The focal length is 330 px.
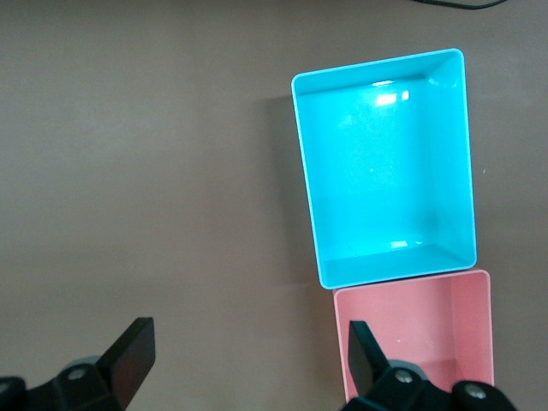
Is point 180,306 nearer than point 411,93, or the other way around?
point 411,93

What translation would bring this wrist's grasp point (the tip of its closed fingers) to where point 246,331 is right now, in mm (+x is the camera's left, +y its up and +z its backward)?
(46, -175, -457)

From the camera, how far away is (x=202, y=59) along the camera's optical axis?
55.1 cm

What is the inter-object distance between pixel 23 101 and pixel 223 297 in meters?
0.488

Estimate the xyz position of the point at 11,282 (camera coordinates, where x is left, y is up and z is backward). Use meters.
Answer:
(0.491, -0.140, -0.609)

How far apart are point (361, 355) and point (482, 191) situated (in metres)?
0.566

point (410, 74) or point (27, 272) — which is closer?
point (410, 74)

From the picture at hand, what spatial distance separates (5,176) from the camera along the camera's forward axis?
583 mm

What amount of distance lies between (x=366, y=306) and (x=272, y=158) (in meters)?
0.317

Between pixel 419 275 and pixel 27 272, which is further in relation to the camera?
pixel 27 272

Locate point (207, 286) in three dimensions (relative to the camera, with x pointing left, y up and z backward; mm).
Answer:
(126, -146, -609)

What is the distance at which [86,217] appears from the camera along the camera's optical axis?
0.592 meters

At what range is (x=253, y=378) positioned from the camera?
2.084 feet

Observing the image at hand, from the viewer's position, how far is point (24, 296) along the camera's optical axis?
61.3 centimetres

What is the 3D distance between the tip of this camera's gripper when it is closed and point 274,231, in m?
0.429

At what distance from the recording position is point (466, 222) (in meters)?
0.503

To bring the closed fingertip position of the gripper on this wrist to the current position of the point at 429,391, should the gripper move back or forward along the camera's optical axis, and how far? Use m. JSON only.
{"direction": "back", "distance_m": 0.061}

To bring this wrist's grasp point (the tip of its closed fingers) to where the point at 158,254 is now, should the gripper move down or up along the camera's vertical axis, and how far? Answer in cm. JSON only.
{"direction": "down", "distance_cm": 2.7}

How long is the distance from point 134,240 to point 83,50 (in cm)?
33.3

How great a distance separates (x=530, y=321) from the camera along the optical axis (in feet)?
2.001

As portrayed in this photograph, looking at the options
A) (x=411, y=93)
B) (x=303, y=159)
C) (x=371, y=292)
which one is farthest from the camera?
(x=371, y=292)

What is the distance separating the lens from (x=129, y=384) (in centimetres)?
12.5

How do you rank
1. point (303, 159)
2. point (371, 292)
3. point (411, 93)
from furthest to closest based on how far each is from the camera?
point (371, 292), point (411, 93), point (303, 159)

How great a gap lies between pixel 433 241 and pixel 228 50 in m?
0.487

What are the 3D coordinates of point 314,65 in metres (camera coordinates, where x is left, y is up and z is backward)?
(-0.064, 0.236, -0.551)

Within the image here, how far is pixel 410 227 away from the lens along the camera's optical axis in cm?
58.9

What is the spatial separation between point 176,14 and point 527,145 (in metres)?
0.633
